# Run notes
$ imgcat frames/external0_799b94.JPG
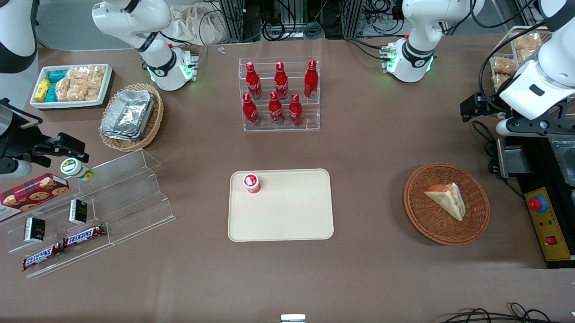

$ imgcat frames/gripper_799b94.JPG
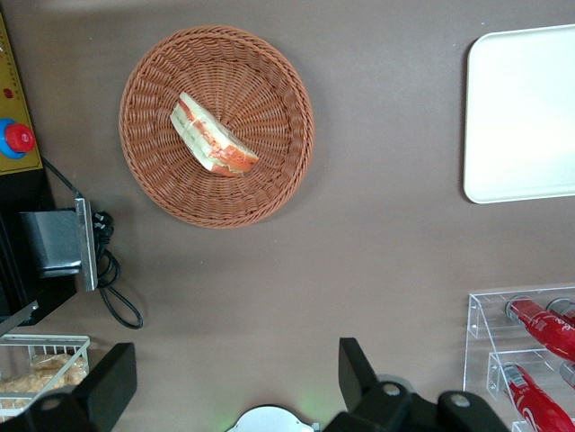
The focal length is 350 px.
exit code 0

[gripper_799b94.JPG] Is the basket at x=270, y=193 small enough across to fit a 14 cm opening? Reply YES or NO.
NO.
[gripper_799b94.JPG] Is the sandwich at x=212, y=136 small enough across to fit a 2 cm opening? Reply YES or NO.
NO.
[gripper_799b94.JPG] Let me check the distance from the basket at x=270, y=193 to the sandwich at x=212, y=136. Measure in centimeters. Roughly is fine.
14
